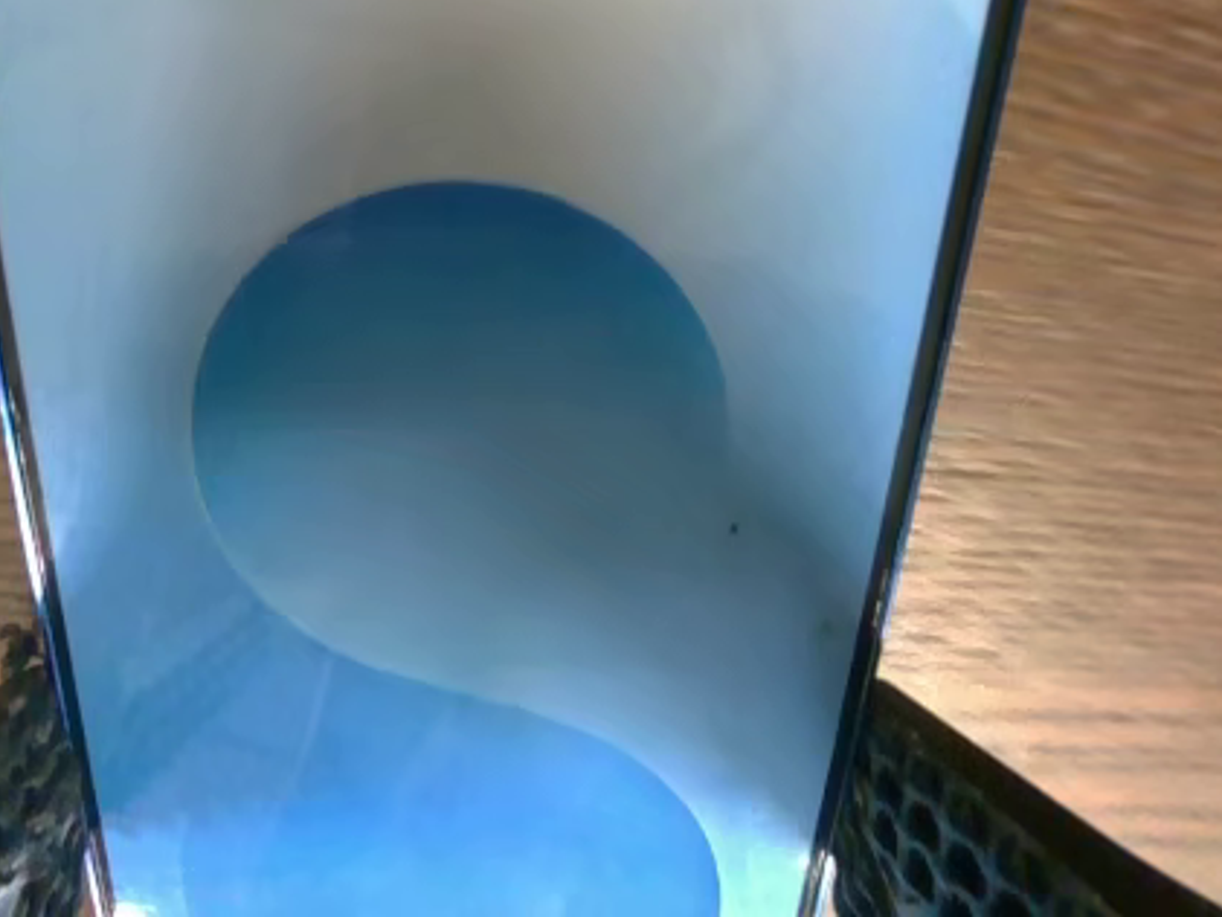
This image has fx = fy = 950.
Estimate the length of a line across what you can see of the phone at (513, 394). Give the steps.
Real size ≈ 7.9 cm
Edges: (1, 394), (933, 394)
Size in pixels = 933 - 1 = 932 px
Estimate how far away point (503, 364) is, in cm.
7.8
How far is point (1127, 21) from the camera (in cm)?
8.7
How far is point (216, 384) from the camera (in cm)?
7.8
